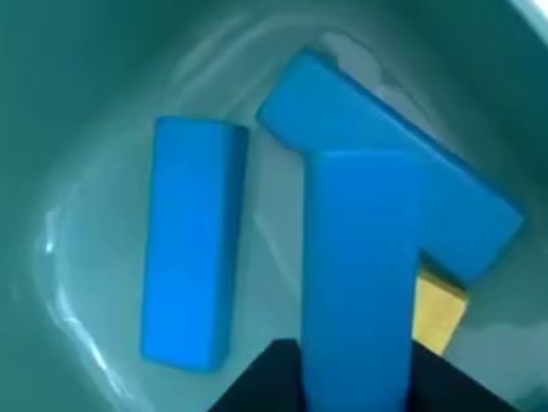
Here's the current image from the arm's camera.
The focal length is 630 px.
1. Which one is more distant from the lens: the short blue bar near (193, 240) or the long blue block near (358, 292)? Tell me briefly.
The short blue bar is more distant.
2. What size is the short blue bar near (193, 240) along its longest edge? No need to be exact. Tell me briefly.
Estimated 0.08 metres.
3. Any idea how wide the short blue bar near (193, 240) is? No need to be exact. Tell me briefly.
0.03 metres wide.
